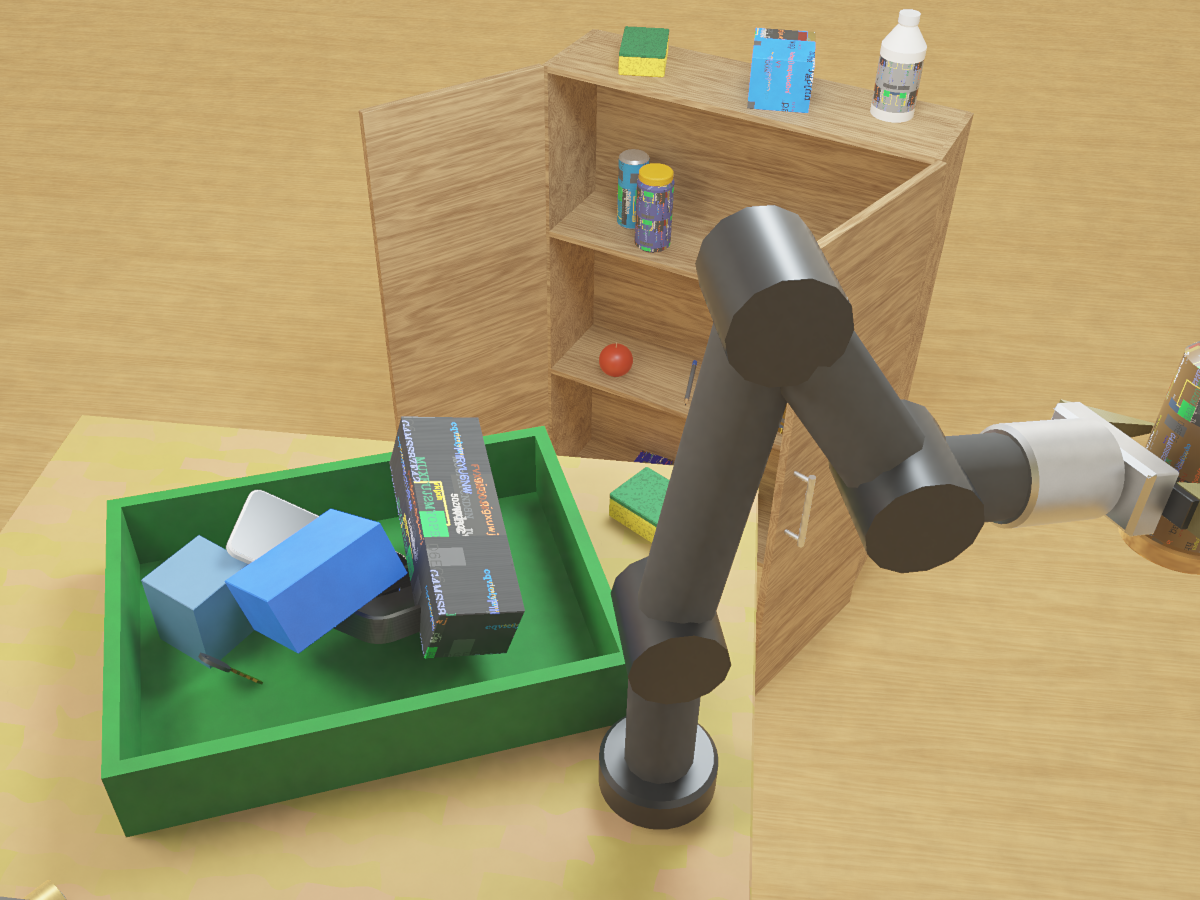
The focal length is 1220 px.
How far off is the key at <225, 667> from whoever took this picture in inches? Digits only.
38.9
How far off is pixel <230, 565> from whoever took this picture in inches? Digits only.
40.0
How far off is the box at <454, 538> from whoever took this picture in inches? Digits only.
38.9
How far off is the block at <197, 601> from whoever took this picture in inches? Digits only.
38.8
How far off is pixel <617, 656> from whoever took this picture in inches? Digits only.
37.5
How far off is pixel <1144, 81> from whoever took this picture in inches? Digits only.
166.1
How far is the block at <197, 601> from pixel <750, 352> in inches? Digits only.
22.0
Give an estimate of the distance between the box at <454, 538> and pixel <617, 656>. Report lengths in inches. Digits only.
6.4
